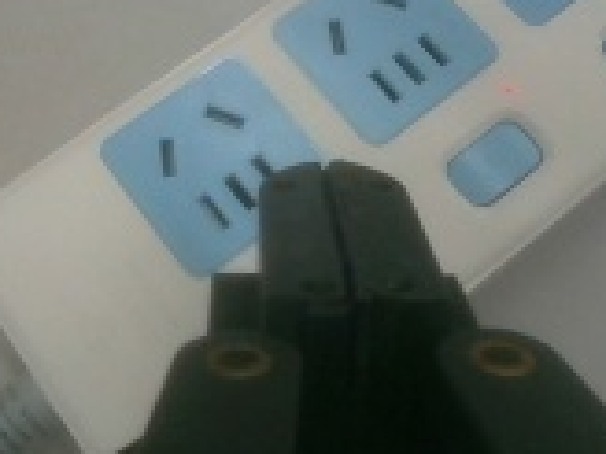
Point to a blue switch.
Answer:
(493, 160)

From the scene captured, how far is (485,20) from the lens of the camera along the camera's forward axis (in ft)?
0.533

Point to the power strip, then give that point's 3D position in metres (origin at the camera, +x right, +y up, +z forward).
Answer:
[581, 23], at (0.056, 0.041, 0.163)

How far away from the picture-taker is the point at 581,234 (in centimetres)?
18.2

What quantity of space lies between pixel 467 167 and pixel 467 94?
1.5 cm

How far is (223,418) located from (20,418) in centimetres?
9.6

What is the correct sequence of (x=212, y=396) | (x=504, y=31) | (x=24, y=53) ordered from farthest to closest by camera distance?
1. (x=24, y=53)
2. (x=504, y=31)
3. (x=212, y=396)

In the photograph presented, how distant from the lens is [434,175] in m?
0.153

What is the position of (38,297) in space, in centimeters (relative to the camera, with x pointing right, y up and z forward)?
(-4.8, -1.3, 14.4)

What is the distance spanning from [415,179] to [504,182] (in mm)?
17

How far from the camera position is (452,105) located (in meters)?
0.157

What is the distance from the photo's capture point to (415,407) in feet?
0.264

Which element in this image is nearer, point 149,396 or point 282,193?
point 282,193

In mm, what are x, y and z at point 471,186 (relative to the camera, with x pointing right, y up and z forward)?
(31, 8, 153)

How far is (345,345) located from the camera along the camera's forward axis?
8.2 cm

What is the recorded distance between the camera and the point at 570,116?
0.158 meters

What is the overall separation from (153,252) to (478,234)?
60 mm

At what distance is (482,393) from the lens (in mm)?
69

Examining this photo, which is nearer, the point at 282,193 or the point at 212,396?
the point at 212,396
